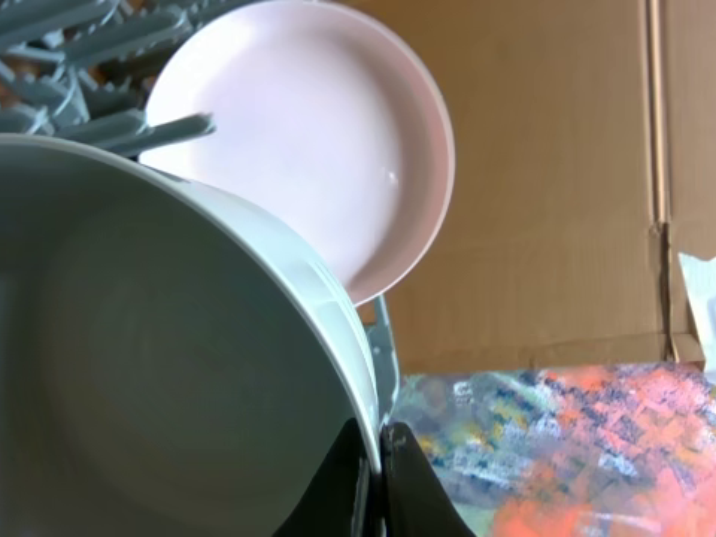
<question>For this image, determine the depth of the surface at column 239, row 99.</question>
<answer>30.2 cm from the camera.</answer>
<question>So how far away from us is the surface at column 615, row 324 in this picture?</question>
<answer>Approximately 73.8 cm.</answer>
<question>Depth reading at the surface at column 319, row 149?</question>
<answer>Around 31.6 cm.</answer>
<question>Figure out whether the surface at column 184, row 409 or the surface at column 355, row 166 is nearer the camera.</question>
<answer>It's the surface at column 184, row 409.</answer>
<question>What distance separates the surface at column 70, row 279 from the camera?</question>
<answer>About 12.9 cm.</answer>
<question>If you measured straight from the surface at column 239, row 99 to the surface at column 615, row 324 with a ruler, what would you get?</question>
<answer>I'd say 67.2 cm.</answer>
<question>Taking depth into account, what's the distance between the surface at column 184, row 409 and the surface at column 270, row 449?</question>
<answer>About 2.7 cm.</answer>
